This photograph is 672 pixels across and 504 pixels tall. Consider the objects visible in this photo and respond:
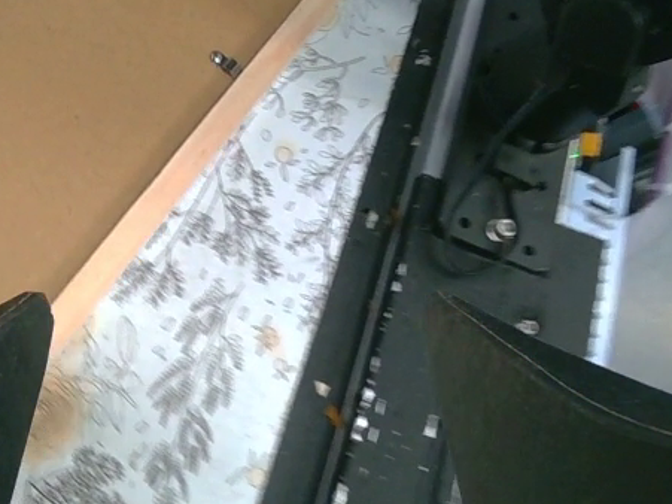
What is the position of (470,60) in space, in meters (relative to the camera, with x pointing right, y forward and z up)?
(0.078, 0.387, 0.114)

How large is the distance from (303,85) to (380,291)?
0.391 feet

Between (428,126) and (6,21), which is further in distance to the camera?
(428,126)

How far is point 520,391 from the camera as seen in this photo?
4.05 inches

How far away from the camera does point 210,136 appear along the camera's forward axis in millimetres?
320

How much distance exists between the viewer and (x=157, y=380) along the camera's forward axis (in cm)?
29.0

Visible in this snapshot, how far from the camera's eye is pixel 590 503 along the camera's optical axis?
0.278ft

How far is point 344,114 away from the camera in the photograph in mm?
356

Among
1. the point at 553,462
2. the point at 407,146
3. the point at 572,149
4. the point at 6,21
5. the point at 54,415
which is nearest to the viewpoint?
the point at 553,462

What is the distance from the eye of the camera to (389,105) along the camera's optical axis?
36.8 centimetres

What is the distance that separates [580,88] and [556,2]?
4.4cm

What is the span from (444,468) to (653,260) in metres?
0.183

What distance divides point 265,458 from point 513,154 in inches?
8.39

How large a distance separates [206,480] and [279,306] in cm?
8.8

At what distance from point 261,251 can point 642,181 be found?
0.813 ft

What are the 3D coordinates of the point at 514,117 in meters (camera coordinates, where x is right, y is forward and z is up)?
(0.095, 0.359, 0.073)

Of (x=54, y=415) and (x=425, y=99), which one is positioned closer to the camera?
(x=54, y=415)

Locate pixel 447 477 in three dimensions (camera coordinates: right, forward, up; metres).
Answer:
(0.053, 0.331, -0.111)

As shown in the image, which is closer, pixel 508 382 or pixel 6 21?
pixel 508 382

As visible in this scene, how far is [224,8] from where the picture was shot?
0.340 metres

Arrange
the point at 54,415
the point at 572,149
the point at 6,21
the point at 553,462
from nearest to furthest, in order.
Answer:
the point at 553,462
the point at 54,415
the point at 6,21
the point at 572,149

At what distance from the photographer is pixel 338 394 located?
32.2 centimetres

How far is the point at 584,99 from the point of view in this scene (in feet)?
1.058
